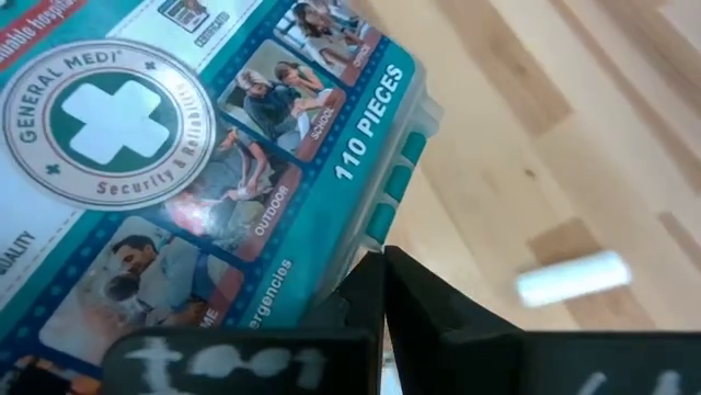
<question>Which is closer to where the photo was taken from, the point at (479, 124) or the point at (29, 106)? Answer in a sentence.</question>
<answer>The point at (29, 106) is the nearer one.</answer>
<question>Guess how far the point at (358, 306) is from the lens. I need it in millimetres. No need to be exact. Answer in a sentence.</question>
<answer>That's 67 millimetres.</answer>
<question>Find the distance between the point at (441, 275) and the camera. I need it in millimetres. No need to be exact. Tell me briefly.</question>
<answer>Depth: 329 millimetres.</answer>
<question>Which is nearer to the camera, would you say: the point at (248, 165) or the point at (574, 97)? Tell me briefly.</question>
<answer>Should be the point at (248, 165).</answer>
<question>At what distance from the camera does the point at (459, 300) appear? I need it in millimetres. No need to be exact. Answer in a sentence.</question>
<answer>Its depth is about 70 millimetres.</answer>
